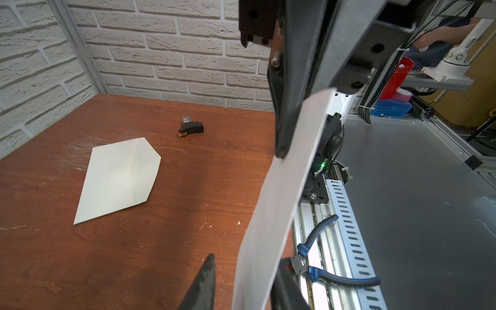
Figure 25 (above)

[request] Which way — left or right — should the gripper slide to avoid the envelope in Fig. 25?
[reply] right
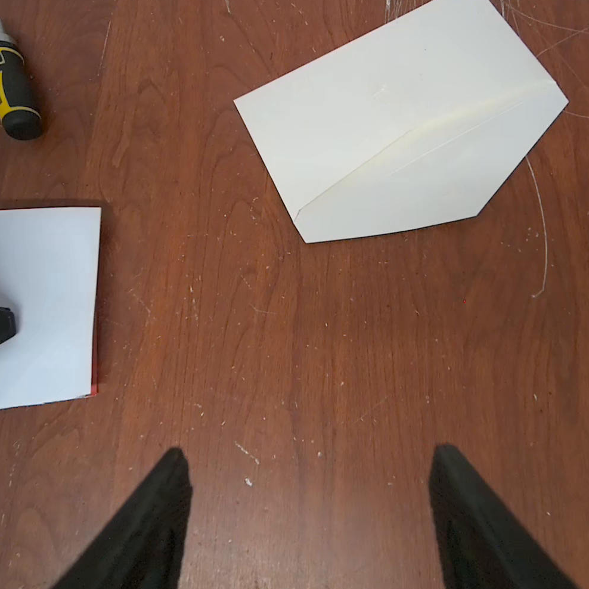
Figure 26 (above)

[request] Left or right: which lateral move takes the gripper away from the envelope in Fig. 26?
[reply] left
